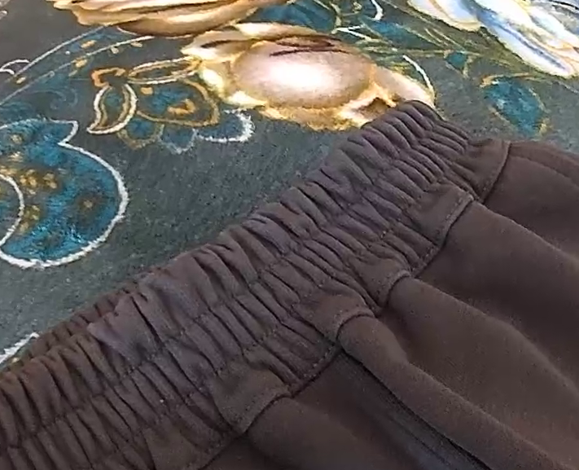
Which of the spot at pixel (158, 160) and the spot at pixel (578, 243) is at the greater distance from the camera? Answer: The spot at pixel (158, 160).
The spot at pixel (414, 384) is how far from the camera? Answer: 11.8 centimeters.
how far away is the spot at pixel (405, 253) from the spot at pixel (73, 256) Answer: 11.7 centimeters.
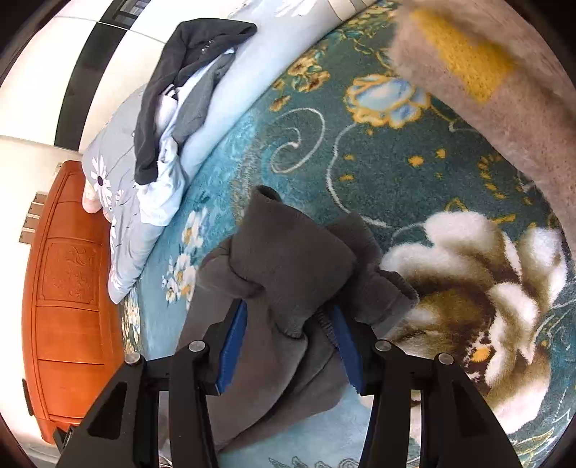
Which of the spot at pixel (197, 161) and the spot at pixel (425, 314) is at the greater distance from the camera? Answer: The spot at pixel (197, 161).
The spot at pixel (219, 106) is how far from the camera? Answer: 28.6 centimeters.
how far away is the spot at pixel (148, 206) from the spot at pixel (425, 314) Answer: 46.6 centimeters.
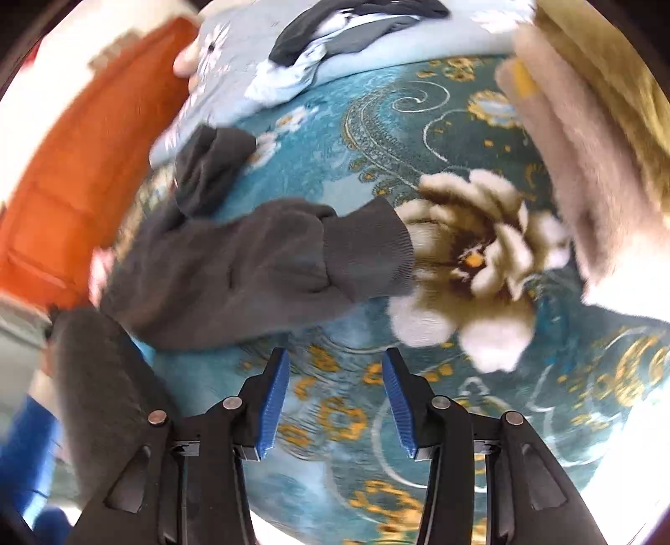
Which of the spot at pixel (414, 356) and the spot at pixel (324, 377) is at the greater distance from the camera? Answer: The spot at pixel (324, 377).
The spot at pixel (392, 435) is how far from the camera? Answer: 16.1 centimeters.
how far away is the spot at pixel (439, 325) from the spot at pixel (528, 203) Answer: 12.9 centimeters.
